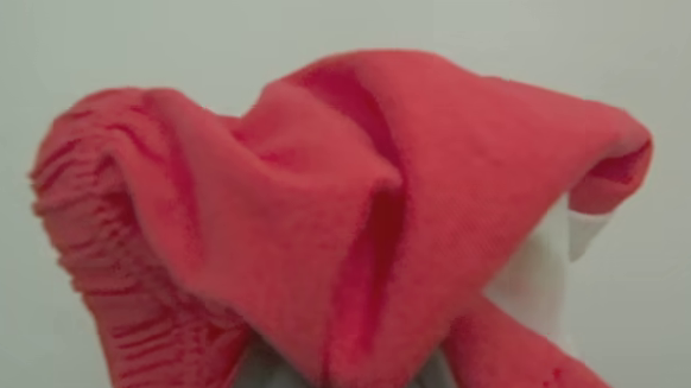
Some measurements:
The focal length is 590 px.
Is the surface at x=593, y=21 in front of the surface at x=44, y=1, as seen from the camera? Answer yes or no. No.
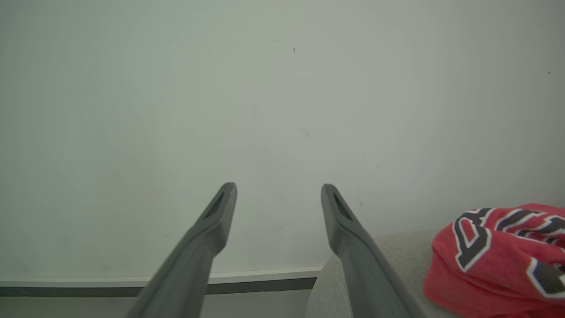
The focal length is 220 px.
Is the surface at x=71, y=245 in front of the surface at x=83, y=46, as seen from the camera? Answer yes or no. No.
